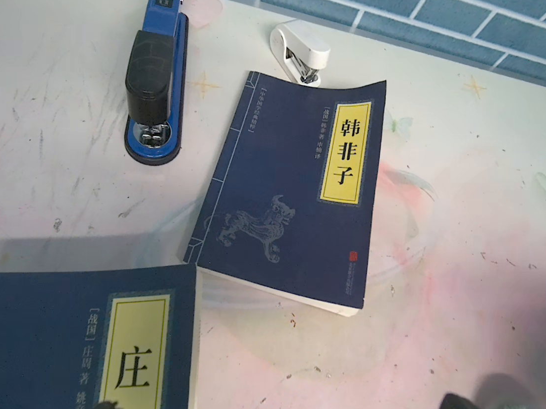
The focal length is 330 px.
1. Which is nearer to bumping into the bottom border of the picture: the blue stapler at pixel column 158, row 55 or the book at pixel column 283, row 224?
the book
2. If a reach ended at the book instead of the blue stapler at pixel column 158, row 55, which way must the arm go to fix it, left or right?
left
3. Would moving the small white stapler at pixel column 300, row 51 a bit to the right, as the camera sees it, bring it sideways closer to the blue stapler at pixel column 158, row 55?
no
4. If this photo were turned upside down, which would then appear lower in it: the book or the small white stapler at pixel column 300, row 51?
the small white stapler
